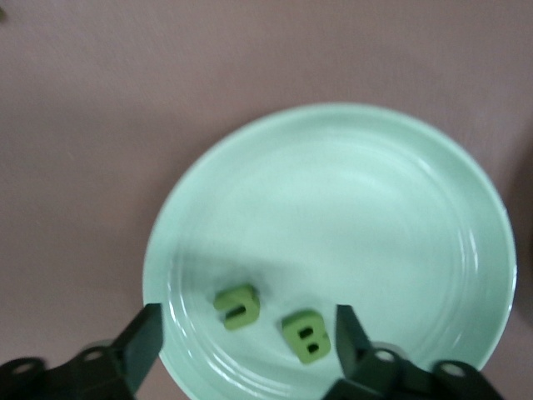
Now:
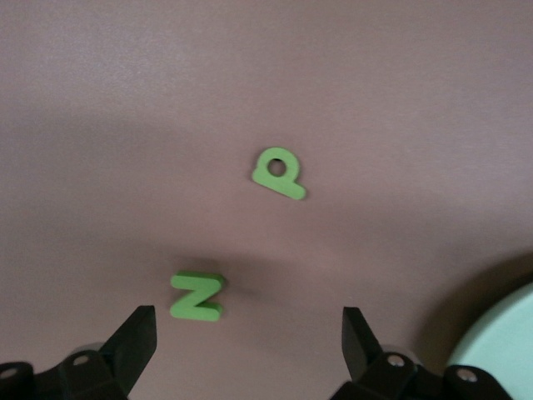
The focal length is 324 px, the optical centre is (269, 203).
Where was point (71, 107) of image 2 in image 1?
out of view
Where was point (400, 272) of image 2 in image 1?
[125, 126]
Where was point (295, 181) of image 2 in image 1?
out of view
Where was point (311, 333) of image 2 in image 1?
[29, 198]
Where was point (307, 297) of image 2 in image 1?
[19, 152]
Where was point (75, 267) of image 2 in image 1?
out of view
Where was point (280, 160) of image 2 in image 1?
out of view
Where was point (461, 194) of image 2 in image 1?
[189, 32]
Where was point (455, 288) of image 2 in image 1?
[190, 152]
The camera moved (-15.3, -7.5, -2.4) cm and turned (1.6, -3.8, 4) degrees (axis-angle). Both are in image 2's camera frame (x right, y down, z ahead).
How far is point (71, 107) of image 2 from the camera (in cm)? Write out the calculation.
Same point in image 1: out of view, so can't triangulate
Depth ≈ 19.1 cm
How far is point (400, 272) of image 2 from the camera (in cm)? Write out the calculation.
Same point in image 1: (125, 126)
Lens distortion: small
Without the rotation = (125, 126) rotated by (-1.6, 3.8, -4) degrees = (146, 147)
Parallax in x = 146 − 400 = -254 px
Pixels from centre = 146 − 269 = -123 px
Depth = (focal length × move right − pixels from centre × move ahead) / parallax = (324 × (-15.3) − (-123) × (-2.4)) / (-254) = (-4957.2 − 295.2) / (-254) = -5252.4 / (-254) = 20.7 cm
